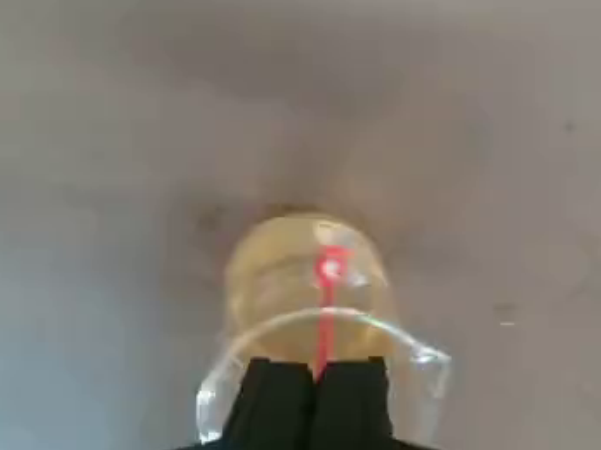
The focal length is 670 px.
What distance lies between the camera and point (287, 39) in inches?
10.48

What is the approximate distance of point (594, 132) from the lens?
0.938 feet

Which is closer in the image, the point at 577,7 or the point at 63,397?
the point at 577,7

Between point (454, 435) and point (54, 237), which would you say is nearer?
point (54, 237)

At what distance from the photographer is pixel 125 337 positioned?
12.83 inches

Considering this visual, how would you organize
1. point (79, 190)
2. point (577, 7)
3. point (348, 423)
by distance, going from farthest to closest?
1. point (79, 190)
2. point (577, 7)
3. point (348, 423)

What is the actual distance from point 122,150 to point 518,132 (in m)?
0.169

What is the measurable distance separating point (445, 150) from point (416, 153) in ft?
0.043

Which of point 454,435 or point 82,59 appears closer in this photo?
point 82,59

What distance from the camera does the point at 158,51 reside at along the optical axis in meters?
0.268

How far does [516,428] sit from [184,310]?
18.7cm

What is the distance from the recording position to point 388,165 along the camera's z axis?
291 mm

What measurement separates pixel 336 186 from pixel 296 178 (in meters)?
0.018

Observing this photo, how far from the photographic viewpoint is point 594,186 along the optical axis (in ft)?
0.975

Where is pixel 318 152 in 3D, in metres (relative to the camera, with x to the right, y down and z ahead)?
(0.008, -0.031, 0.287)

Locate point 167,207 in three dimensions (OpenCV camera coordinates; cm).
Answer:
(-5.7, -0.8, 29.7)

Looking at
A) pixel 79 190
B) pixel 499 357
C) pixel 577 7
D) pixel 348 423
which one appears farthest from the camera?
pixel 499 357

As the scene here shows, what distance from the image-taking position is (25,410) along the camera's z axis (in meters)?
0.342

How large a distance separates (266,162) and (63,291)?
110mm

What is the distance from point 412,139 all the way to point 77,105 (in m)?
0.139

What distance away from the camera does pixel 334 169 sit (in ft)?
0.955

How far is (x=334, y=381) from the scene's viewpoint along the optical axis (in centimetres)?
13.4

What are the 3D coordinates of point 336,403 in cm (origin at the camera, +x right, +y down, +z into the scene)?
(0.7, 3.3, 12.6)
